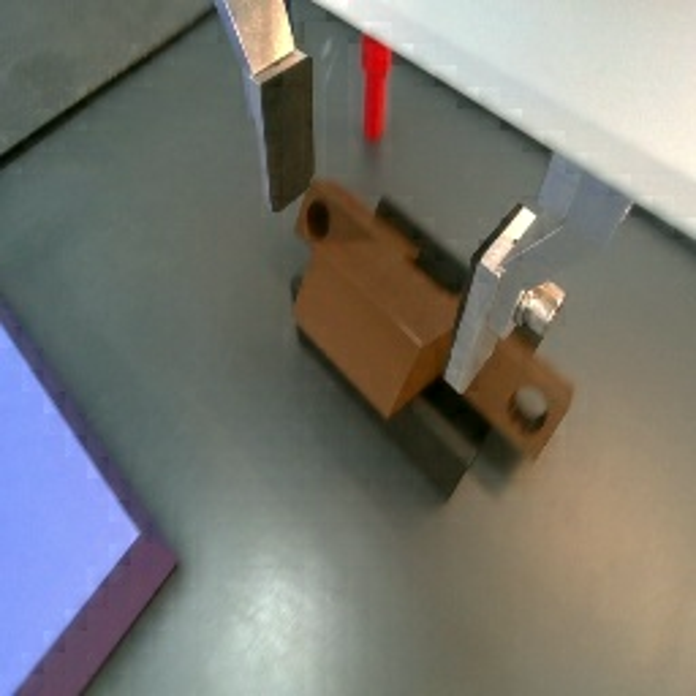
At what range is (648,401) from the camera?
26.3 cm

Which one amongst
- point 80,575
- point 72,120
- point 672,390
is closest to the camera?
point 80,575

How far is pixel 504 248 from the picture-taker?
0.344 feet

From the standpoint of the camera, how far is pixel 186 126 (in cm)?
36.6

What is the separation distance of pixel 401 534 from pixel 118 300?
0.224 metres

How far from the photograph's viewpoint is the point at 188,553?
0.231m

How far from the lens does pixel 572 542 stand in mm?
231

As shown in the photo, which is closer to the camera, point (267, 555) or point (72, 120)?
point (267, 555)

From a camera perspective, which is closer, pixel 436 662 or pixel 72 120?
pixel 436 662

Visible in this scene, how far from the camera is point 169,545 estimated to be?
9.18 inches

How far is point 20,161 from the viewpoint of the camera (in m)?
0.352

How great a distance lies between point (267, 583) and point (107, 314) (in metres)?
0.179

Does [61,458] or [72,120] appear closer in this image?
[61,458]

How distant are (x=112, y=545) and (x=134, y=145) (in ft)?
0.896

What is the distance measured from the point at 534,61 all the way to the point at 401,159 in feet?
0.979

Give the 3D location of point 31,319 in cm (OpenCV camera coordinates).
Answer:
(-21.3, -1.6, 29.1)

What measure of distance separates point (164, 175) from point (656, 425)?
0.374 meters

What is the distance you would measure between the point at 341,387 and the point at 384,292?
0.292ft

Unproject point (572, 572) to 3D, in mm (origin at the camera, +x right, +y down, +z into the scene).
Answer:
(124, 89, 225)

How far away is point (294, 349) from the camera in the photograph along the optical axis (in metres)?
0.280

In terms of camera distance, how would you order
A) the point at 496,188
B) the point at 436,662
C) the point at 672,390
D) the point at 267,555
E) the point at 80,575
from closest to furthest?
the point at 80,575, the point at 436,662, the point at 267,555, the point at 672,390, the point at 496,188

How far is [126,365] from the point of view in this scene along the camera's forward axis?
0.277 m

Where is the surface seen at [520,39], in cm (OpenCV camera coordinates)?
(2.7, -3.5, 6.3)
